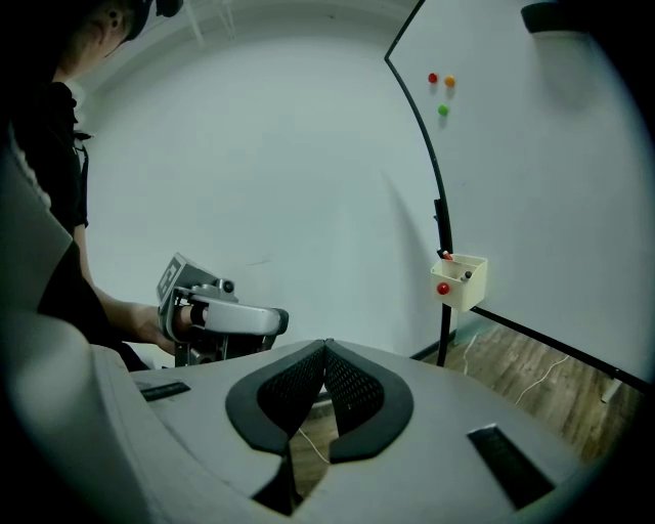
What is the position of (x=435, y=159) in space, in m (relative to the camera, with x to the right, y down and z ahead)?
(0.293, -0.283, 0.327)

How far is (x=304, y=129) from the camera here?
24.65 inches

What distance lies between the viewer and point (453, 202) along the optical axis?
76.6 centimetres

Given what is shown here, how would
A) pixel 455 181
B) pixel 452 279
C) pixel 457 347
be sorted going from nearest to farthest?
pixel 452 279 → pixel 455 181 → pixel 457 347

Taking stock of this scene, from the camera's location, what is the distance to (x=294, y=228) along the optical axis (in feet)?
2.20

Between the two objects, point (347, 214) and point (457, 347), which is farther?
point (457, 347)

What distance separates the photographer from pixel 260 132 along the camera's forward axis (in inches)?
23.17

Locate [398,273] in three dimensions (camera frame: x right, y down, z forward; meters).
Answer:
(0.378, 0.062, 0.788)

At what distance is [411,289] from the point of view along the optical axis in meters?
0.81

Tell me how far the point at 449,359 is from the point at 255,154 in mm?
1645

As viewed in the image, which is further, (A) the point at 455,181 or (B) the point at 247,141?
(A) the point at 455,181

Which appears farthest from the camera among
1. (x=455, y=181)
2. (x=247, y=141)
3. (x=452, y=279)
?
(x=455, y=181)

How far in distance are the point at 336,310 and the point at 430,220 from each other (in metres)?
0.74

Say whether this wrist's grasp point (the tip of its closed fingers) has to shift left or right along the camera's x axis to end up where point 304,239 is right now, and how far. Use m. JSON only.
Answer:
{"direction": "left", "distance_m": 0.100}

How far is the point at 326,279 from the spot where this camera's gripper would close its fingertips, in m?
0.61

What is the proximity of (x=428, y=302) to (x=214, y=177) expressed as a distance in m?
1.35

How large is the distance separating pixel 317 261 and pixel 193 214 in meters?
0.64

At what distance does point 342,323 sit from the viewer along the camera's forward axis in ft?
2.48

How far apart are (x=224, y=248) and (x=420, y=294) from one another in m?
1.06

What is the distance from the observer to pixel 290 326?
2.322 ft

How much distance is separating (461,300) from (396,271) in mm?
516

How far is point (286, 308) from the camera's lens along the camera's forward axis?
696mm

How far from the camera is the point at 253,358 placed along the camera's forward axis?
74 millimetres

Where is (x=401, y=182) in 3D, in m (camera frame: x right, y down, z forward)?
(0.401, -0.436, 0.746)

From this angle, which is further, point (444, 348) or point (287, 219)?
point (287, 219)

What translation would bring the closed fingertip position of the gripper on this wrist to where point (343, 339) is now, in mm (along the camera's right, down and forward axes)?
(86, 354, 658)

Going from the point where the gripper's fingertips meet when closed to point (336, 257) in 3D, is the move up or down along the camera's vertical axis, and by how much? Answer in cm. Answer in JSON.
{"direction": "up", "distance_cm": 7.6}
